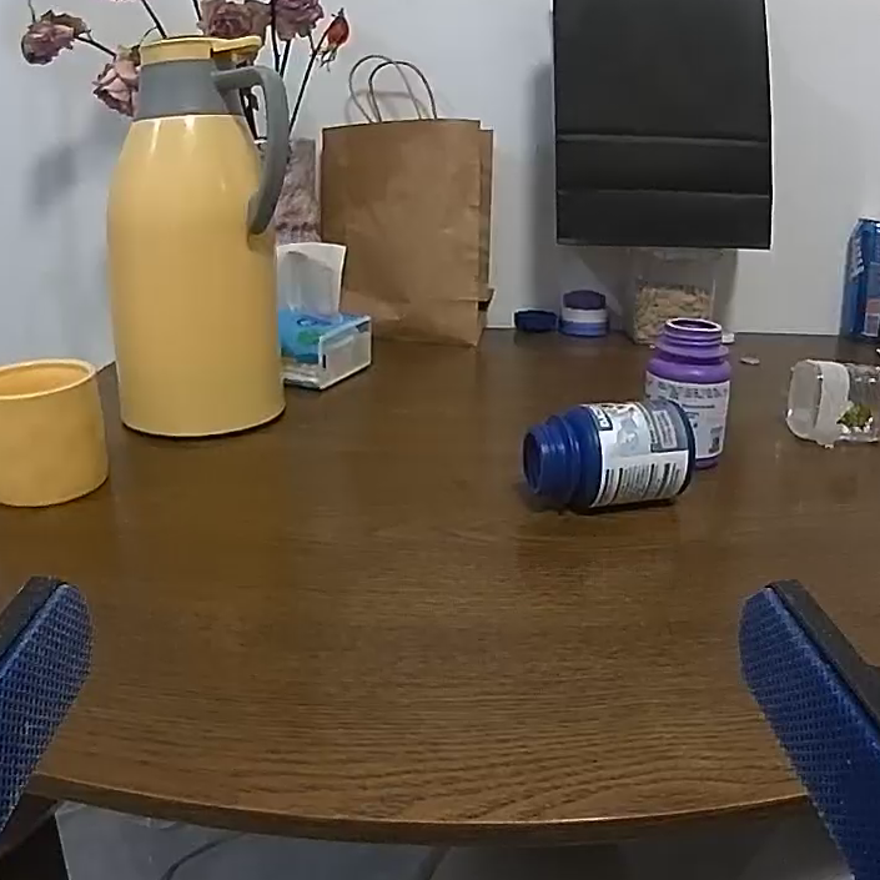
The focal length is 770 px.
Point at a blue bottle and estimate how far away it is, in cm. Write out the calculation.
Location: (629, 452)
Endpoints: (605, 403), (612, 506)
Span in the image = √((612 - 605)² + (506 - 403)²) = 103 px
Real span ≈ 6.2 cm
Distance = focal length × real span / span in the image = 770 × 6.2 / 103 = 46.3 cm
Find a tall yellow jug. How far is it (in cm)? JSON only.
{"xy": [192, 199], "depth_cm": 53.7}
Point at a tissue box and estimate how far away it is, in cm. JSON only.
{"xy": [325, 351], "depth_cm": 70.9}
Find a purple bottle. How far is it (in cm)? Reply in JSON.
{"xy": [692, 368], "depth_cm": 50.6}
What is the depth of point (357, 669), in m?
0.313
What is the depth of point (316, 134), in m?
0.953
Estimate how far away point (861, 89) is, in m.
0.876
